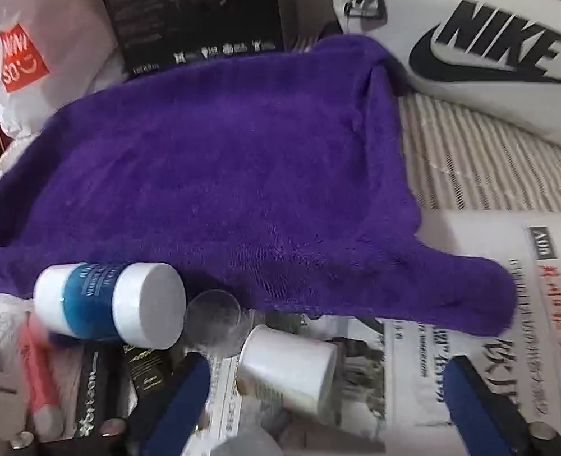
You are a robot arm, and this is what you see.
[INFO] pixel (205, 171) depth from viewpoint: 23.0 cm
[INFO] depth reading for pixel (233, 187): 21.3 cm
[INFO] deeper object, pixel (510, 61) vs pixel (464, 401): pixel (510, 61)
